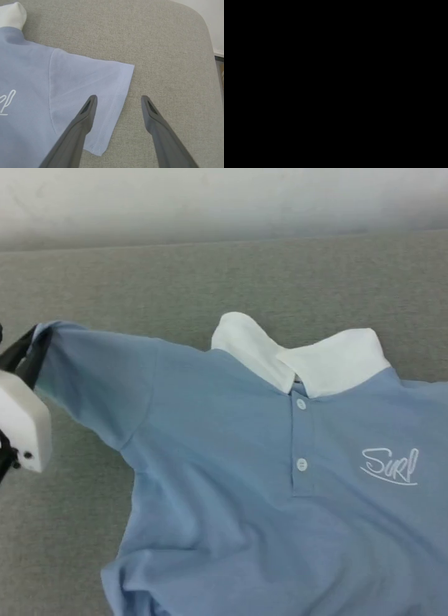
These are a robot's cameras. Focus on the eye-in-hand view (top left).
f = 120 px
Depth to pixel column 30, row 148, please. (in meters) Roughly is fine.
0.16 metres
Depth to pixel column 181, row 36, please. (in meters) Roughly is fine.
0.25 metres
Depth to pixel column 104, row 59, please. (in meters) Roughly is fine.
0.20 metres
